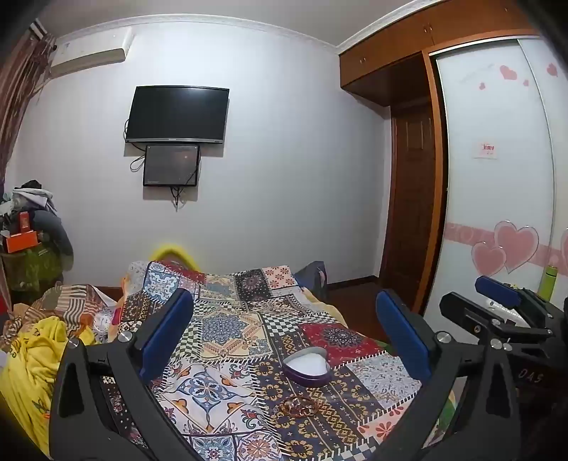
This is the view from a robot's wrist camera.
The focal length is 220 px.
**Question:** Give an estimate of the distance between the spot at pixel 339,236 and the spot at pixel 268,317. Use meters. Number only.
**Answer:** 1.55

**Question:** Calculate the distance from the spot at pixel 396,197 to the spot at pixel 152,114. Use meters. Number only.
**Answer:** 2.29

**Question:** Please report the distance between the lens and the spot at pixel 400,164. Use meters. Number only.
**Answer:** 1.94

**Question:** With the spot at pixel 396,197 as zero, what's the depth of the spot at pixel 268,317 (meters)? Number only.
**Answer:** -1.44

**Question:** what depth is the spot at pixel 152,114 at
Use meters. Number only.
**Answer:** 1.15

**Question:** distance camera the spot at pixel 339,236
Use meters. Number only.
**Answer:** 2.03

